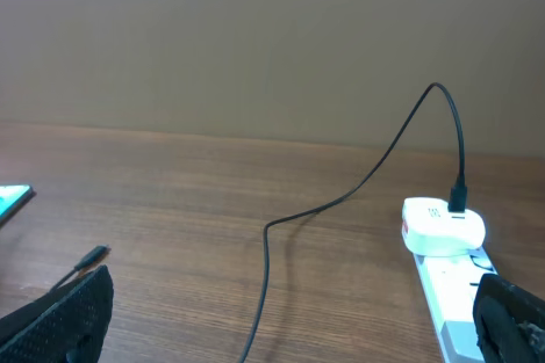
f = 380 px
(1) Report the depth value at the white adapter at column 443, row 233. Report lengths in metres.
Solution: 0.330 m from the camera.
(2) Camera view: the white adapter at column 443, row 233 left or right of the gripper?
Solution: Going by the photo, right.
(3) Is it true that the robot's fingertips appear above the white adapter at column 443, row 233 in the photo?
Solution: No.
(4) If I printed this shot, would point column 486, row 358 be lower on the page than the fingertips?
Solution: Yes.
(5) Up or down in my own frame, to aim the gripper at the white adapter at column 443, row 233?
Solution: You'd move down.
